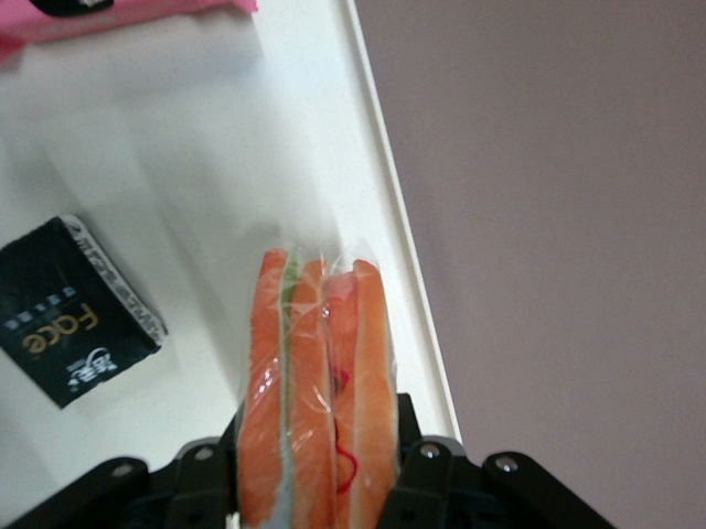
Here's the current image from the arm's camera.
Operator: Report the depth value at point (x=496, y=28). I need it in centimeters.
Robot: I'd say 22.3 centimeters.
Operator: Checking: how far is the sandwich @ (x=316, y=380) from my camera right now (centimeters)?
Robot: Approximately 12.4 centimeters.
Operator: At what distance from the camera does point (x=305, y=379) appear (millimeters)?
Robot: Depth: 124 millimeters.
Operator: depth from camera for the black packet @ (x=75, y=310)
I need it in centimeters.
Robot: Approximately 18.3 centimeters.
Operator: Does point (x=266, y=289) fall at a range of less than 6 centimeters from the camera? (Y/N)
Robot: N
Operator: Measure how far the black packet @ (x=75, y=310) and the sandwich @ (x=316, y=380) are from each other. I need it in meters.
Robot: Close to 0.125 meters.
